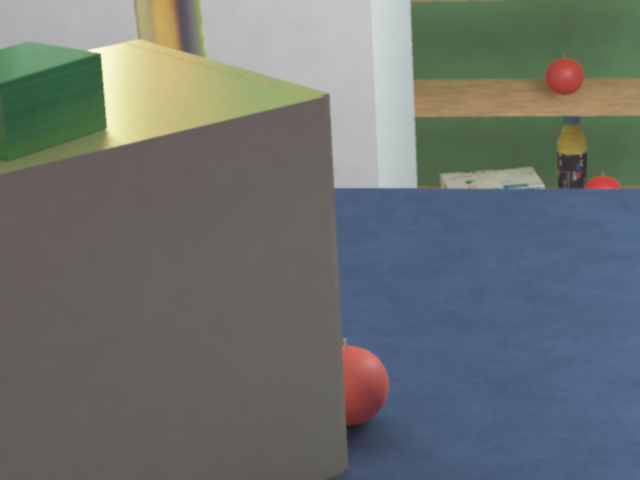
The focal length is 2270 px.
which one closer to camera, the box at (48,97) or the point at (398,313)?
Looks like the box at (48,97).
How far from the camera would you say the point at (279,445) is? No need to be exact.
The camera is 1.8 metres from the point at (279,445).
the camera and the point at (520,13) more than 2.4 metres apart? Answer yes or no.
yes
